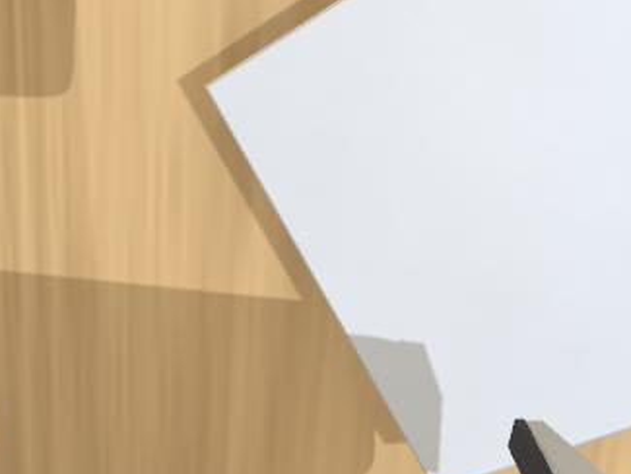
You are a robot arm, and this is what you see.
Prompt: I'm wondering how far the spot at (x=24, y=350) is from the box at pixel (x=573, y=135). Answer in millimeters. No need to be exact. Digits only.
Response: 162

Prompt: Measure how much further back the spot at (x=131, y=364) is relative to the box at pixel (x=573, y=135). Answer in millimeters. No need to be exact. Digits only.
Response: 63

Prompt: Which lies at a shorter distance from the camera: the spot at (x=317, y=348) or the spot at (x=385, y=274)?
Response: spot at (x=385, y=274)

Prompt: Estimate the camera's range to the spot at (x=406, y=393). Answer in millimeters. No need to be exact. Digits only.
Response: 186

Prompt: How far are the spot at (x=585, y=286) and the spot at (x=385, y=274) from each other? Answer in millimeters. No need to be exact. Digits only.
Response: 39

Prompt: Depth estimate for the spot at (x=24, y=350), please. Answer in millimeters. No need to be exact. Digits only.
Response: 235

